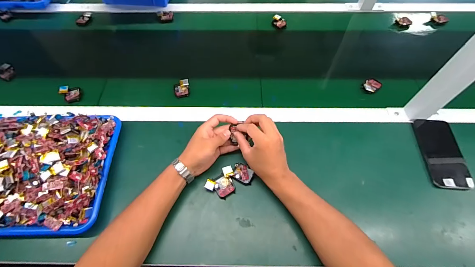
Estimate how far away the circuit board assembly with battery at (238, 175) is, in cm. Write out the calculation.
Edge pixels: (223, 167), (252, 179)
Real span ≈ 6.5 cm
Span in pixels = √((252 - 223)² + (179 - 167)²) = 31 px
Focal length ≈ 240 px
Depth = focal length · real span / span in pixels = 240 · 6.5 / 31 = 50.3 cm
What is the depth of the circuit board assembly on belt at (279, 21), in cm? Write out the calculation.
Edge pixels: (271, 22), (286, 22)
Real span ≈ 4.9 cm
Span in pixels = 286 - 271 = 15 px
Depth = focal length · real span / span in pixels = 240 · 4.9 / 15 = 78.4 cm
